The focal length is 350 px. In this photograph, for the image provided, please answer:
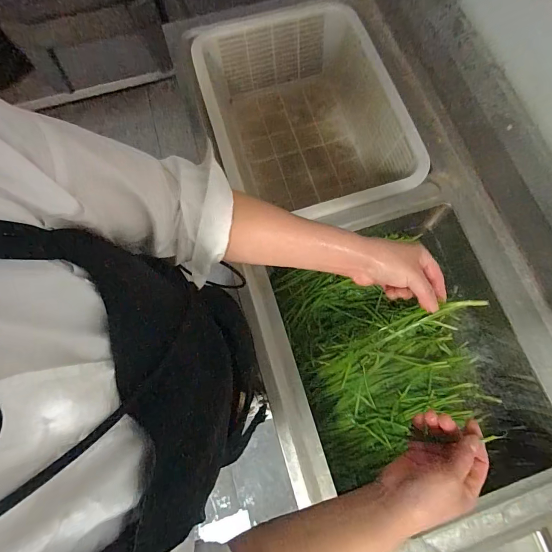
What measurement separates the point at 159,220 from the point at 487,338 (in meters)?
0.79

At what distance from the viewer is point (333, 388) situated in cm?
80.9

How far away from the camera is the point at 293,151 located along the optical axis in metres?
1.10

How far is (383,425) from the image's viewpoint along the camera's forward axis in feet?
2.59

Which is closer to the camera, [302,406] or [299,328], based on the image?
[302,406]

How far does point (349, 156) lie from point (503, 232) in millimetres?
512

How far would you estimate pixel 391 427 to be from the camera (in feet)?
2.58

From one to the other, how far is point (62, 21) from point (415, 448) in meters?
2.47

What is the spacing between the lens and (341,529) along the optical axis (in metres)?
0.37

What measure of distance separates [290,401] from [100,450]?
53.3 centimetres

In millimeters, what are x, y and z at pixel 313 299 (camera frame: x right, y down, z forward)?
(95, 56, 860)

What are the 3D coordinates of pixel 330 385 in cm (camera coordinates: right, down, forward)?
(12.8, 24.8, 81.1)

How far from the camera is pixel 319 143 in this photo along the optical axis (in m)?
1.18

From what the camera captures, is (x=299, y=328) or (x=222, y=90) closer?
(x=299, y=328)

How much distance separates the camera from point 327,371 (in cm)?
82.2

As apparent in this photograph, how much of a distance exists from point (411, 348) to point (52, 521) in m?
0.76

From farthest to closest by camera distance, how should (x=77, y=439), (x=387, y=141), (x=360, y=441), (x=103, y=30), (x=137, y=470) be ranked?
(x=103, y=30), (x=387, y=141), (x=360, y=441), (x=137, y=470), (x=77, y=439)

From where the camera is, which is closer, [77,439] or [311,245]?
[77,439]

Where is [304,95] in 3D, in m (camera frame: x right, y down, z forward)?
(0.106, -0.649, 1.211)

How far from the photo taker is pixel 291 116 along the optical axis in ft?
3.94

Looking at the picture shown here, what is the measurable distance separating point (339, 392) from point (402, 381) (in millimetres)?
145

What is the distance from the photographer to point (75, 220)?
0.23 meters

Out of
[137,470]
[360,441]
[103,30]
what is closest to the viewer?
[137,470]
